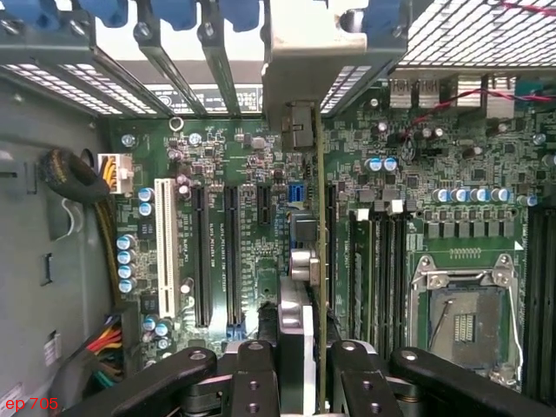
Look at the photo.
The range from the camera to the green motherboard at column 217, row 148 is 218 mm.
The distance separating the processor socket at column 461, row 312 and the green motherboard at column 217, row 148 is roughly 197 mm.
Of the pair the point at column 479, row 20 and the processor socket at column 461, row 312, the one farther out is the processor socket at column 461, row 312.
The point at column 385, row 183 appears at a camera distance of 225 mm.
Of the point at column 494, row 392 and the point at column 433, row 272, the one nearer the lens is the point at column 494, row 392.
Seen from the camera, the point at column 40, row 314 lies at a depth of 155 mm.
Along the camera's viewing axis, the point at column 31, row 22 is 100 mm out.
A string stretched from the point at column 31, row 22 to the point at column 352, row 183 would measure 178 mm.
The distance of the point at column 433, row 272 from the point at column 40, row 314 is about 224 mm.
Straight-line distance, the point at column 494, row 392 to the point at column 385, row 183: 157 mm.
